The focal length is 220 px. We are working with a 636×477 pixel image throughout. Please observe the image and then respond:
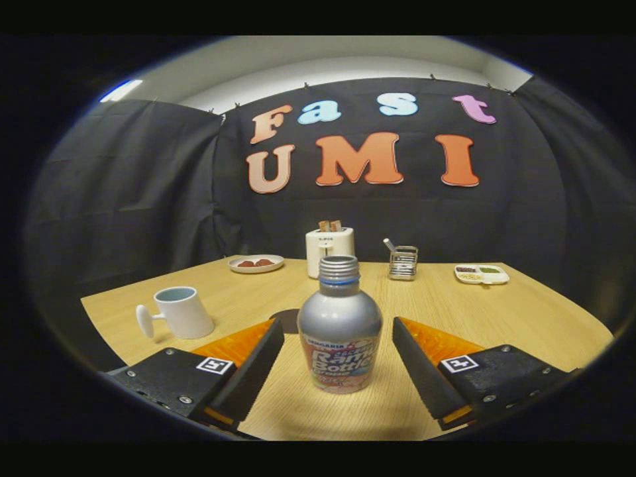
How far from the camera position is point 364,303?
0.146 m

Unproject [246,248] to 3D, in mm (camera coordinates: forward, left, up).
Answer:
(1059, 365, -53)

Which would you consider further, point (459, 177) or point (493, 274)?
point (459, 177)

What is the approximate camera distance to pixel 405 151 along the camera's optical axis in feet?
2.301

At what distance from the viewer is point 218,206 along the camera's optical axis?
0.988 m

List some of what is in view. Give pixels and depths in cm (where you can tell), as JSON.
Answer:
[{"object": "white cup", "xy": [183, 312], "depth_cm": 24.6}, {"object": "small wire rack", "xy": [404, 262]}, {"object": "divided dish", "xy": [481, 273], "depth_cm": 46.2}, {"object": "wooden table", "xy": [498, 312], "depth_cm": 27.0}, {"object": "dark round coaster", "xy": [287, 318], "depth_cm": 34.7}, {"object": "white toaster", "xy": [329, 250]}]

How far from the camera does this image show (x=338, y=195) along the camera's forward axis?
32.87 inches

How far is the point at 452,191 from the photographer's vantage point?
2.200 ft

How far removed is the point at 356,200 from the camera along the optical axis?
2.668 feet

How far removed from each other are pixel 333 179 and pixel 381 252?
37.9cm

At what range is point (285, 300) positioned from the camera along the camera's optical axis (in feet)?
1.438

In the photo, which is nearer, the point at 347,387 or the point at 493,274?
the point at 347,387

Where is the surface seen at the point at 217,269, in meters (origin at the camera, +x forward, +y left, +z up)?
(0.716, 0.363, -0.123)

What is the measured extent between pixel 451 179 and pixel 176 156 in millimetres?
1167

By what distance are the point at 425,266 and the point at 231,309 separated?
57.6 centimetres

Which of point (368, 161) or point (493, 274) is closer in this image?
point (493, 274)

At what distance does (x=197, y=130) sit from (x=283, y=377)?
1.198 metres

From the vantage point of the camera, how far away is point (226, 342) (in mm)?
104
